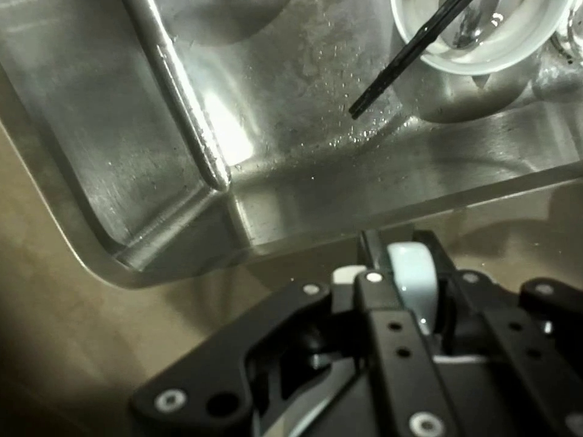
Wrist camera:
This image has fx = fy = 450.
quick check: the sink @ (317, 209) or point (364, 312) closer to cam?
point (364, 312)
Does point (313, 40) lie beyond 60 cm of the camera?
no
